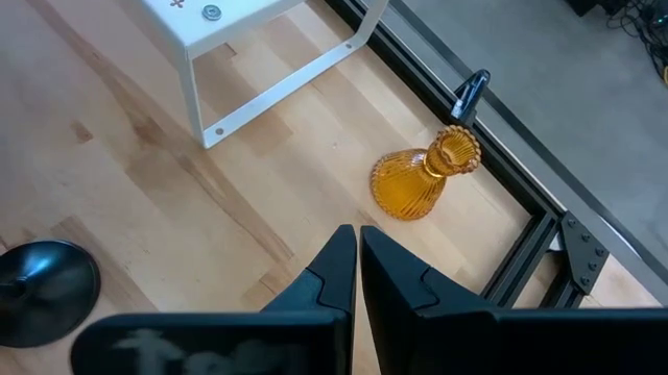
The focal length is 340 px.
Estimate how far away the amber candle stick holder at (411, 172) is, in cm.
29.9
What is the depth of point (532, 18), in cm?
187.1
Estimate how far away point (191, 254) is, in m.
0.264
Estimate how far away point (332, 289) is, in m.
0.066
